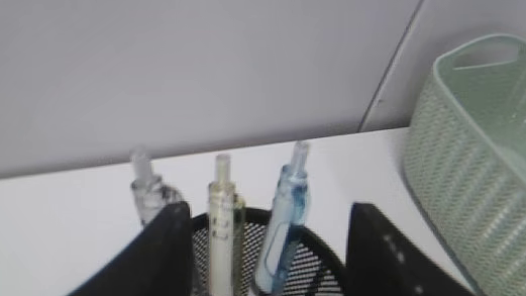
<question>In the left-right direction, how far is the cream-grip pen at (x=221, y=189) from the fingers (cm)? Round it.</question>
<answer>2 cm left</answer>
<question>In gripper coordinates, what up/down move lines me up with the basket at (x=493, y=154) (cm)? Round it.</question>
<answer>5 cm down</answer>
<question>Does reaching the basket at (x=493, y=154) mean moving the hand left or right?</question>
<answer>right</answer>
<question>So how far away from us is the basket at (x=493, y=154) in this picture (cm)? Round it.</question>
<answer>about 28 cm</answer>
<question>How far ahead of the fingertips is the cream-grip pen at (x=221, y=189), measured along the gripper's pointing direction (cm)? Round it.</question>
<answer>about 7 cm</answer>
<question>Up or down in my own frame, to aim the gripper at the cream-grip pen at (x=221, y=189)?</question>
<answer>down</answer>
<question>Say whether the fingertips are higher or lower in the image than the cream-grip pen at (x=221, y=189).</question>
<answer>lower</answer>
